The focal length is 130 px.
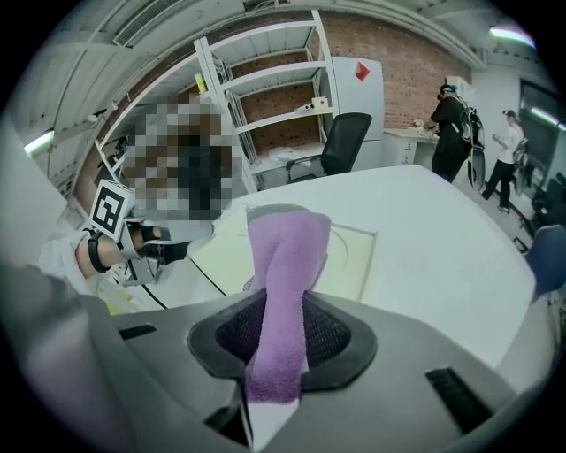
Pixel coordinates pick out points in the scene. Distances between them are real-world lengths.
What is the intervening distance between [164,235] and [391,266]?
35.7cm

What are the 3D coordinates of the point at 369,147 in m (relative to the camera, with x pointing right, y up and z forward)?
(0.964, 0.890, 1.241)

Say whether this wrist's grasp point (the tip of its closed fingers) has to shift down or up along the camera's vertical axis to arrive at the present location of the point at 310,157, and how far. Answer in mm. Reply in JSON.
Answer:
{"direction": "up", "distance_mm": 666}

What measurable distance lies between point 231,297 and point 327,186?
407 mm

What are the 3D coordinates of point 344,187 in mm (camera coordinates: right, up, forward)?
(186, 119, 384)

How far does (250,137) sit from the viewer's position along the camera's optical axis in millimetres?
1548

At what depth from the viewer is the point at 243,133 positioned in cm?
146.8

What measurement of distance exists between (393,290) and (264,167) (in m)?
1.41

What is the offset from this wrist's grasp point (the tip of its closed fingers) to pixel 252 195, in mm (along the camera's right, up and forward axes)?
(-106, 161, 354)

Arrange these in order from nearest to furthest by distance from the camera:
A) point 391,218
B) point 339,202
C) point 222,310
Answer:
point 222,310
point 391,218
point 339,202

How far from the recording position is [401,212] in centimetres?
26.3

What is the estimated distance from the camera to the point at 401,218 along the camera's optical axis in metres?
0.25

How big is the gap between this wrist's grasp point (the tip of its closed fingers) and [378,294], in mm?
167

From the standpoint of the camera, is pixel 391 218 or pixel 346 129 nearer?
pixel 391 218

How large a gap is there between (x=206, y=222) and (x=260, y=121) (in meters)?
1.26

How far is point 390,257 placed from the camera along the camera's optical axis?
0.649ft

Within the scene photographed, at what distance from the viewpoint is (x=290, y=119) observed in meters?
1.50

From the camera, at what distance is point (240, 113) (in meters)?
1.34

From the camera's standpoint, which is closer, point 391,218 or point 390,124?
point 391,218

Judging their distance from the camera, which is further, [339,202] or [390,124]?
[390,124]

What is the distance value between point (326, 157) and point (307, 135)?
37.36 inches

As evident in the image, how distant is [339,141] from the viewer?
32.85 inches

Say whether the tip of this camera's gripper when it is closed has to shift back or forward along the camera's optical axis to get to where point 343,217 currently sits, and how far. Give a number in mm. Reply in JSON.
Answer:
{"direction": "forward", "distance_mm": 191}

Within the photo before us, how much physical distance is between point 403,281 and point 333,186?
0.32m

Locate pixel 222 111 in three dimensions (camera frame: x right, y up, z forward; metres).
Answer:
(-0.556, 1.021, 0.921)

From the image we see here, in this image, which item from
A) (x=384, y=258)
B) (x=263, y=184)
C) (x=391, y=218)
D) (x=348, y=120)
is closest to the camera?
(x=384, y=258)

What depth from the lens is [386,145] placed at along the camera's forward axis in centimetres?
142.3
